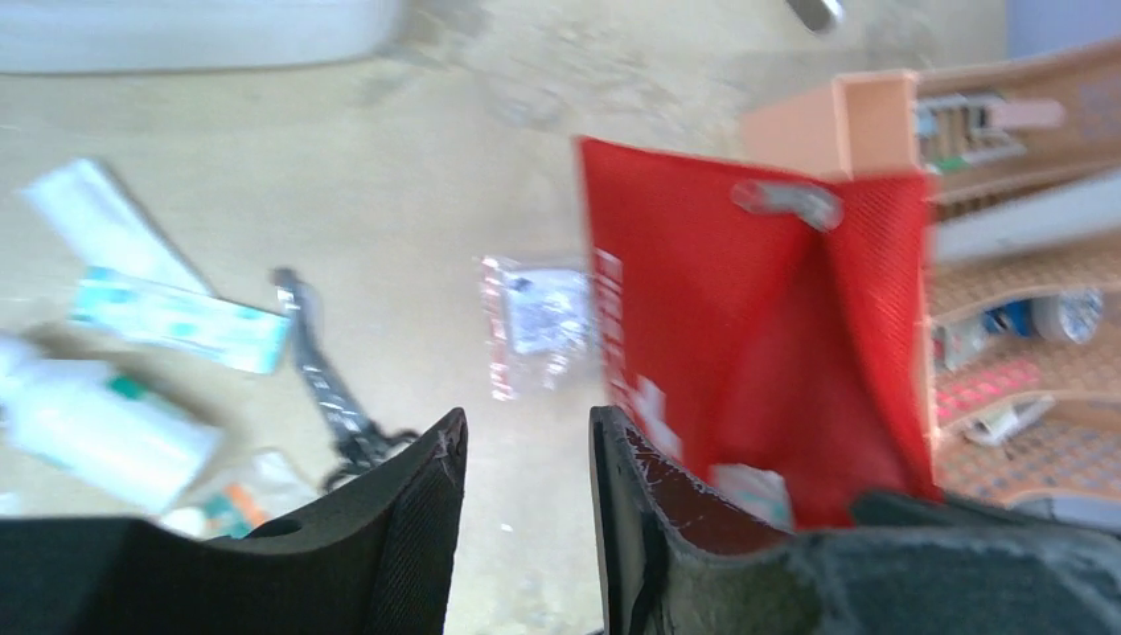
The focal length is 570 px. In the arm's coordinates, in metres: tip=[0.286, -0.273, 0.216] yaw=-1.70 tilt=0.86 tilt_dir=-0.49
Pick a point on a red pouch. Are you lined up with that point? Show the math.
Red pouch: at (756, 304)
Spot straight below the gripper: (422, 350)
Error right in the image ≈ 0.065 m
Error up in the image ≈ 0.030 m
Image right, in the arm's axes = (cos(yaw), sin(yaw)) = (cos(-1.70), sin(-1.70)) = (-0.129, -0.992)
Image up, in the arm's axes = (-sin(yaw), cos(yaw)) = (0.992, -0.129)
Move = error right × image right + error up × image up = 0.065 × (-0.129, -0.992) + 0.030 × (0.992, -0.129) = (0.021, -0.068) m
Goal = tip + move = (0.286, -0.273) + (0.021, -0.068) = (0.307, -0.341) m
Distance to move = √(0.021² + (-0.068)²) = 0.071 m
Lined up (within 0.02 m)? 0.071 ≥ 0.02, so no
